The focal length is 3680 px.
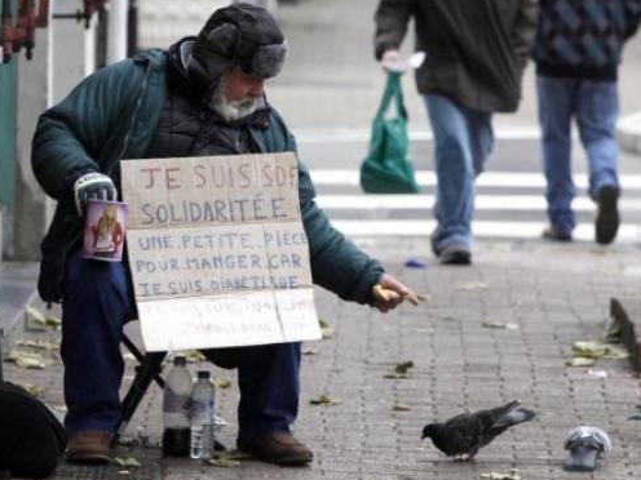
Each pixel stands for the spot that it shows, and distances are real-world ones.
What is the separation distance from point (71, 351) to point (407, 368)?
146 inches

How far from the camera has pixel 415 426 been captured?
1222 centimetres

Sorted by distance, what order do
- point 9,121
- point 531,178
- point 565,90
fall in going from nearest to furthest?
point 9,121 → point 565,90 → point 531,178

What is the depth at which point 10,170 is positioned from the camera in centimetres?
1661

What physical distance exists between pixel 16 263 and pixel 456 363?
312 centimetres

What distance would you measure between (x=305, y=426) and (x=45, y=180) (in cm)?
209

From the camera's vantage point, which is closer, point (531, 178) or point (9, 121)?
point (9, 121)

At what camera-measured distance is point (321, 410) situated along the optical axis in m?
12.6

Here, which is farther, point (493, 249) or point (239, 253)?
point (493, 249)

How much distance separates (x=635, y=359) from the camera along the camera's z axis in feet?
45.8

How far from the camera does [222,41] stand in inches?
412

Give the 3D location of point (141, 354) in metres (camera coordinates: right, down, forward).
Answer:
(-0.54, 0.34, 11.07)

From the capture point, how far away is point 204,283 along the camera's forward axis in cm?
1070

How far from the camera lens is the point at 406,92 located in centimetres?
3229

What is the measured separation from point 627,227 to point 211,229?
438 inches

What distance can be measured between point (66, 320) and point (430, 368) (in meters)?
3.82

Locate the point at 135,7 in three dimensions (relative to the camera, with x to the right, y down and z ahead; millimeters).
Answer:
(-1054, -1325, 20930)

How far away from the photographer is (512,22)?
60.7ft

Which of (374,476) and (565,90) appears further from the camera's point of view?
(565,90)

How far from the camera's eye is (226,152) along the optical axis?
10847 millimetres

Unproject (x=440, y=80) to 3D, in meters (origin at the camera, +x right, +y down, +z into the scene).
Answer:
(0.59, -0.79, 18.21)

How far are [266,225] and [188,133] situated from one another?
36 centimetres

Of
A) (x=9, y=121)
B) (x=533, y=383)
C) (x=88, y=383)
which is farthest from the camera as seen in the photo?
(x=9, y=121)
